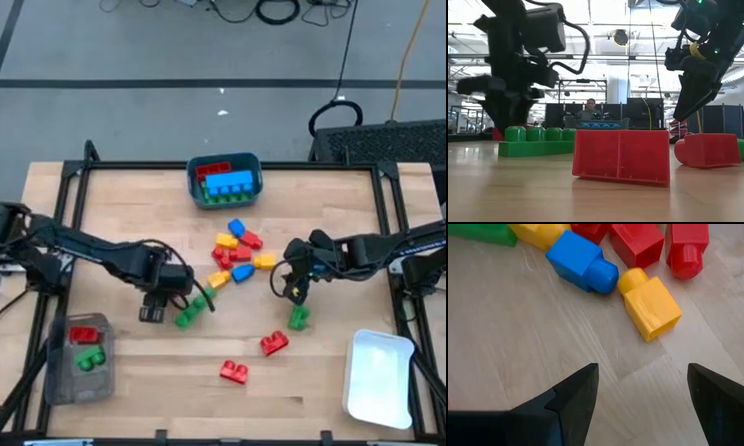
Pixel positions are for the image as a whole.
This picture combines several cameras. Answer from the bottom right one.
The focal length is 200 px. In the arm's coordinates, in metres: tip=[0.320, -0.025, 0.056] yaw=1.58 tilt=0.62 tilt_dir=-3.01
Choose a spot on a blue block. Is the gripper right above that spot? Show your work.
Blue block: at (580, 264)
Spot straight below the gripper: (643, 377)
Offset right in the picture ≈ -0.050 m
Offset up in the picture ≈ 0.089 m
Picture right, in the arm's axes = (cos(yaw), sin(yaw)) = (cos(1.58), sin(1.58)) = (-0.009, 1.000)
Picture up, in the arm's axes = (-sin(yaw), cos(yaw)) = (-1.000, -0.009)
Move = offset right · picture right + offset up · picture up = -0.050 · (-0.009, 1.000) + 0.089 · (-1.000, -0.009) = (-0.089, -0.051) m
Target = tip + move = (0.320, -0.025) + (-0.089, -0.051) = (0.231, -0.076) m
Distance to move = √((-0.089)² + (-0.051)²) = 0.103 m
Lined up (within 0.02 m)? 0.103 ≥ 0.02, so no
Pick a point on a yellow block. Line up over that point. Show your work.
Yellow block: at (651, 304)
Spot straight below the gripper: (643, 377)
Offset right in the picture ≈ 0.007 m
Offset up in the picture ≈ 0.053 m
Picture right, in the arm's axes = (cos(yaw), sin(yaw)) = (cos(1.58), sin(1.58)) = (-0.009, 1.000)
Picture up, in the arm's axes = (-sin(yaw), cos(yaw)) = (-1.000, -0.009)
Move = offset right · picture right + offset up · picture up = 0.007 · (-0.009, 1.000) + 0.053 · (-1.000, -0.009) = (-0.053, 0.007) m
Target = tip + move = (0.320, -0.025) + (-0.053, 0.007) = (0.267, -0.018) m
Distance to move = √((-0.053)² + 0.007²) = 0.053 m
Already lined up (within 0.02 m)? 0.053 ≥ 0.02, so no
